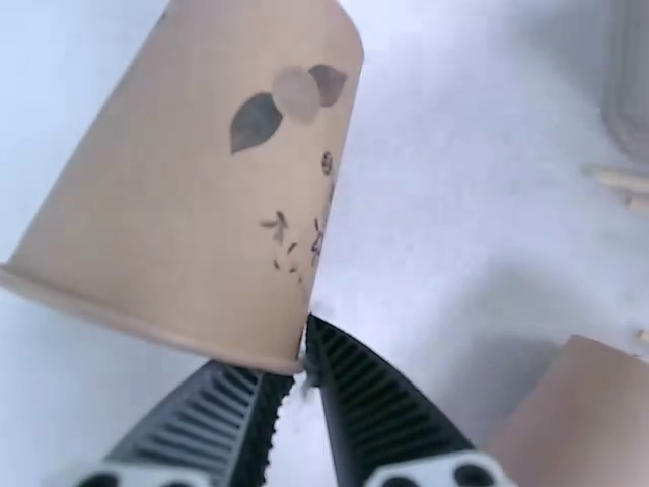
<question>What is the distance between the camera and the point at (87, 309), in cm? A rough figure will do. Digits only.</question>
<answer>10</answer>
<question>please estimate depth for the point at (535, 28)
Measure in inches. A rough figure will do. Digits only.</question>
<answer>6</answer>
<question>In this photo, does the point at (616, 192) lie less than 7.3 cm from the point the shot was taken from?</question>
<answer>no</answer>
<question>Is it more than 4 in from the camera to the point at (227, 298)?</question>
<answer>yes</answer>
